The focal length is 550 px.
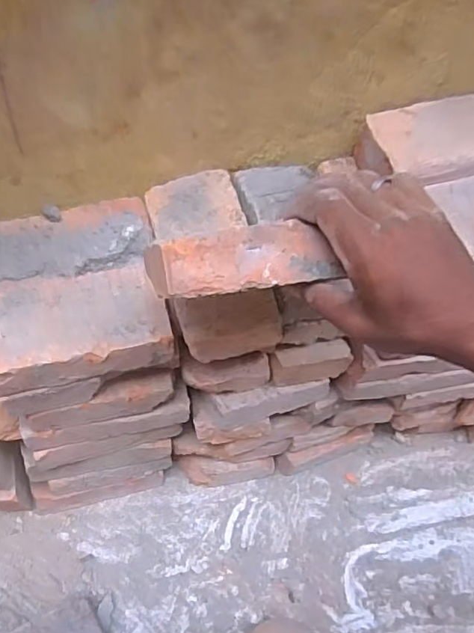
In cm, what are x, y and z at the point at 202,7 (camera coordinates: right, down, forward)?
(-3.4, -23.7, 50.0)

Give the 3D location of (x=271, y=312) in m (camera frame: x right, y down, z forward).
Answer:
(0.027, 0.001, 0.513)

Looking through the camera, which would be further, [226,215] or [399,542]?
[399,542]

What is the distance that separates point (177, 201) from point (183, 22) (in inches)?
5.76

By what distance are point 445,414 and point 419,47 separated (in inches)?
18.24

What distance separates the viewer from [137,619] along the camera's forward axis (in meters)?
0.640

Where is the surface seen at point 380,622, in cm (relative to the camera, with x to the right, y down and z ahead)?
(19.4, 41.2, 71.7)

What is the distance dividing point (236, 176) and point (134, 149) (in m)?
0.109

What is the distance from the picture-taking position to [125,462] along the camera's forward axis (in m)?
0.678

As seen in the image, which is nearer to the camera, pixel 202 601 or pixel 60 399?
pixel 60 399

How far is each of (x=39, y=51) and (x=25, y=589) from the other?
1.979 ft

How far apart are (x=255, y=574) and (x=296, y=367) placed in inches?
12.57

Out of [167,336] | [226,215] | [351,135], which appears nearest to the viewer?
[167,336]

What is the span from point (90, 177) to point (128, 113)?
2.79 inches

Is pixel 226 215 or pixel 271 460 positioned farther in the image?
pixel 271 460

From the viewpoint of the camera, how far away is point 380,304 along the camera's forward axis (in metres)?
0.361

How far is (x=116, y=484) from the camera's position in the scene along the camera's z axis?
718mm

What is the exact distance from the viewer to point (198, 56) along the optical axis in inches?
20.75

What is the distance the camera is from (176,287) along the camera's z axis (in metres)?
0.370

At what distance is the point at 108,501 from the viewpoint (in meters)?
0.741

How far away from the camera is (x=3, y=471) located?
0.627 metres

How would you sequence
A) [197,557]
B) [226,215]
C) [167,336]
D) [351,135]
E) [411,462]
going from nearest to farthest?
[167,336], [226,215], [351,135], [197,557], [411,462]

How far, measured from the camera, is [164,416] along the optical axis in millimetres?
608
